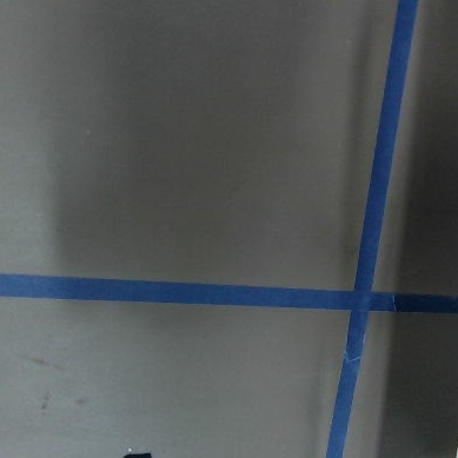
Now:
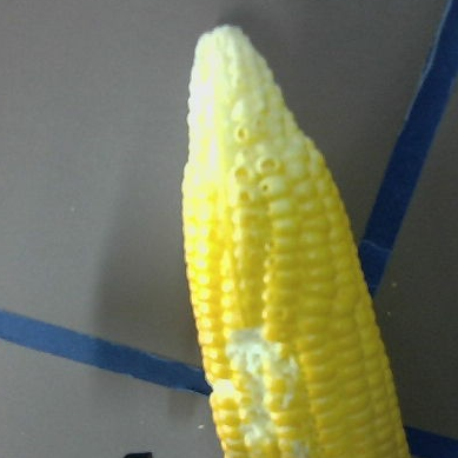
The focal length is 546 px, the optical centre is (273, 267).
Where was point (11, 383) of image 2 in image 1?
out of view
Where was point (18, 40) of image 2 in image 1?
out of view
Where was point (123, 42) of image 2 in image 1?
out of view
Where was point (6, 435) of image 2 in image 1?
out of view
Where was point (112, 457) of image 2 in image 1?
out of view
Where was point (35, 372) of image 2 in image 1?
out of view
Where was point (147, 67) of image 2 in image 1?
out of view
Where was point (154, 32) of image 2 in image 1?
out of view
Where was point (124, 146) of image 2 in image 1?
out of view
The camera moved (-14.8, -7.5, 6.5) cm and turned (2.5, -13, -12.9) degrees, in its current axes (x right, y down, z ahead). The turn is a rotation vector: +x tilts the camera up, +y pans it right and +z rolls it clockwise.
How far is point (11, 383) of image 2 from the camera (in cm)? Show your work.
Match in image 1: out of view, so can't triangulate
Depth: about 18.1 cm
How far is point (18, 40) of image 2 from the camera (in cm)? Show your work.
Match in image 1: out of view, so can't triangulate
Depth: about 15.6 cm
